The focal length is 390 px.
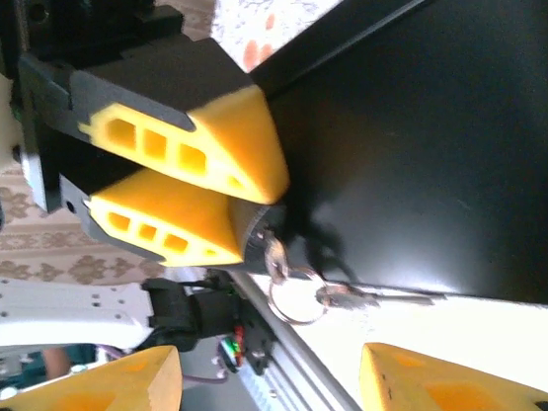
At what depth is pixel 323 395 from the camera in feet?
1.287

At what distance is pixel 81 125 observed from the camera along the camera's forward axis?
121 millimetres

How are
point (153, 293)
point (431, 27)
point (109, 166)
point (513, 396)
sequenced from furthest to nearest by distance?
point (153, 293) > point (109, 166) > point (431, 27) > point (513, 396)

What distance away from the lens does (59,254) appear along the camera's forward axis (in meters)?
0.713

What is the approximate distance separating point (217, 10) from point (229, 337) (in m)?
0.497

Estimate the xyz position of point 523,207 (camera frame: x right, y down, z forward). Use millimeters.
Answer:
(49, 1, 76)

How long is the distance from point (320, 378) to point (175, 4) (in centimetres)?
61.4

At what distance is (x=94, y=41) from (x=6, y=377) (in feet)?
3.515

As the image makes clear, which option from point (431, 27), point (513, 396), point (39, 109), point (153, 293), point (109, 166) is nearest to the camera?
point (513, 396)

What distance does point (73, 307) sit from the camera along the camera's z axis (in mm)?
385

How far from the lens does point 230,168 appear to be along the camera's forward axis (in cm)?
11.9

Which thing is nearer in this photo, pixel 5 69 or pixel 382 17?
pixel 382 17

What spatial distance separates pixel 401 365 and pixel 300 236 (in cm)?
6.5

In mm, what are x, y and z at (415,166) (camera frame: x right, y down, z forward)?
(34, -9, 95)

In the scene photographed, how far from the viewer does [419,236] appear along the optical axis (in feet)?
0.316

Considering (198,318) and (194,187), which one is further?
(198,318)

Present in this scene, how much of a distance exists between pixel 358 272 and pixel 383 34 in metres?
0.065

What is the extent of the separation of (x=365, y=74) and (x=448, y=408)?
0.266 feet

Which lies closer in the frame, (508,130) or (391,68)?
(508,130)

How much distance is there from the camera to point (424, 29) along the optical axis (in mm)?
89

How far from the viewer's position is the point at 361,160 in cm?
11.0

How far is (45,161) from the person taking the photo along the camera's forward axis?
0.140 meters

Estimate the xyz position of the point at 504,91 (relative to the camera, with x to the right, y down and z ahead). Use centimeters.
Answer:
(4.5, -2.2, 7.6)
